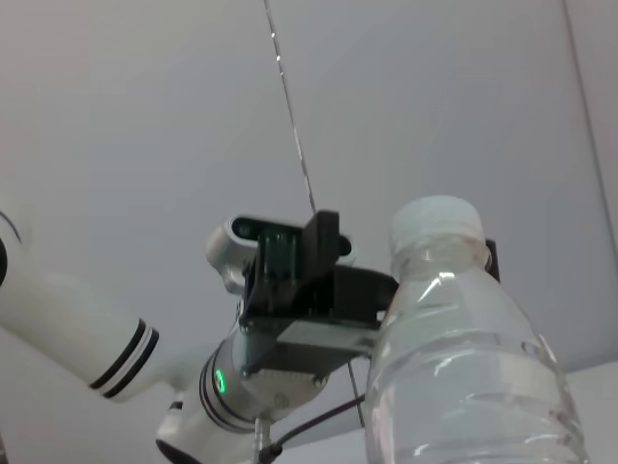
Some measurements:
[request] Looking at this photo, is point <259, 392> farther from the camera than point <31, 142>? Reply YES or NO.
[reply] NO
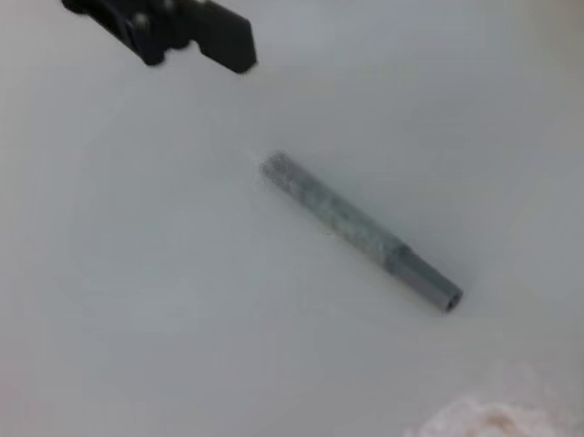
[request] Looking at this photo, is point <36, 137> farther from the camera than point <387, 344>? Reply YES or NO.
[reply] YES
